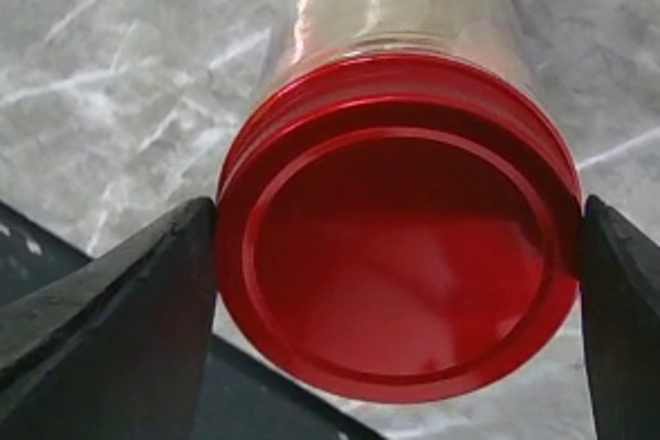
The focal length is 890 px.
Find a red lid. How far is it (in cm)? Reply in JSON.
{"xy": [398, 221], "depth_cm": 14.3}
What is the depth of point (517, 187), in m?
0.140
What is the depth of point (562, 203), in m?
0.142
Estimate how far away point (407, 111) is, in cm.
13.5
